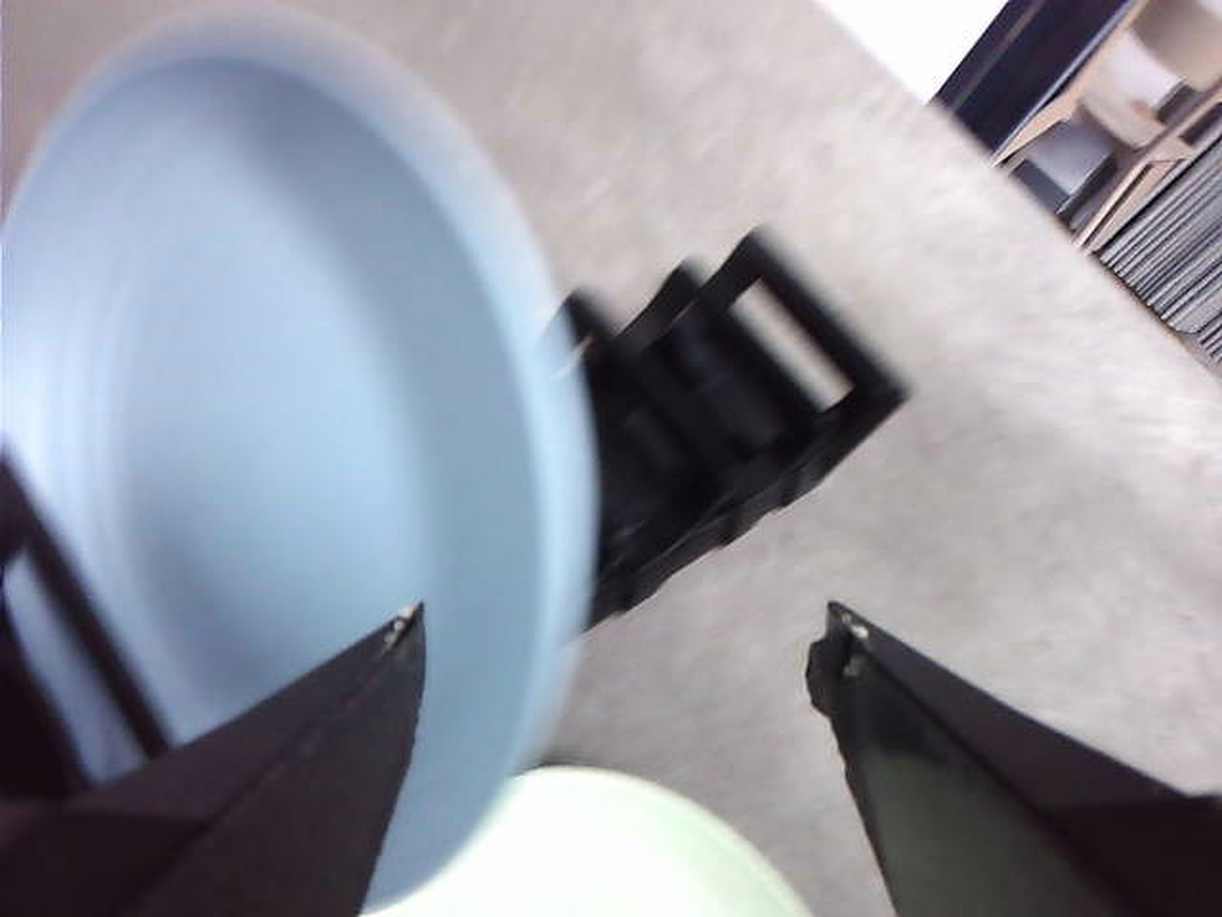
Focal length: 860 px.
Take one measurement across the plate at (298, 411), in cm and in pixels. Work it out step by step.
Real span ≈ 18.3 cm
Opposite edges: (110, 64), (513, 771)
Span in pixels = √((513 - 110)² + (771 - 64)²) = 814 px
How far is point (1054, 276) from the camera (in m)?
0.793
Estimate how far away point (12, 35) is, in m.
0.410
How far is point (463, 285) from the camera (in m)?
0.175
